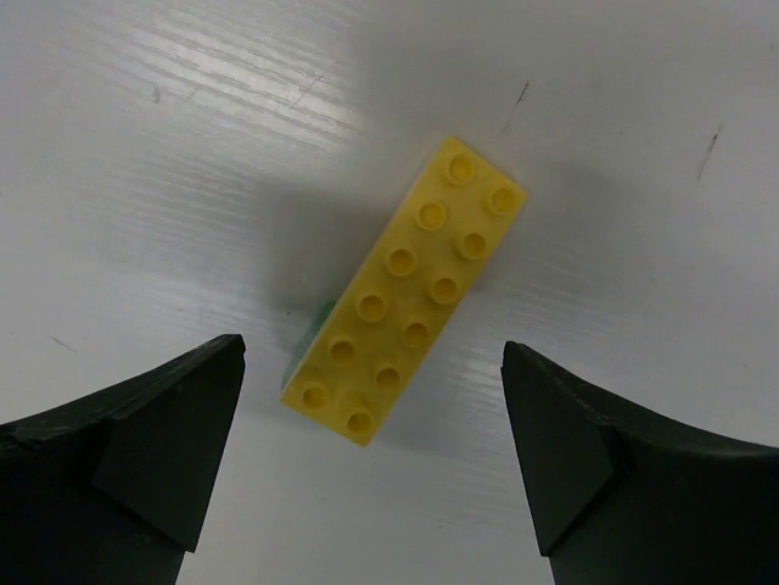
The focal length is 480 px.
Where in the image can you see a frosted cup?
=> No frosted cup in view
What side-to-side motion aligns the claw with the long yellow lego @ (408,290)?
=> 1.2 cm right
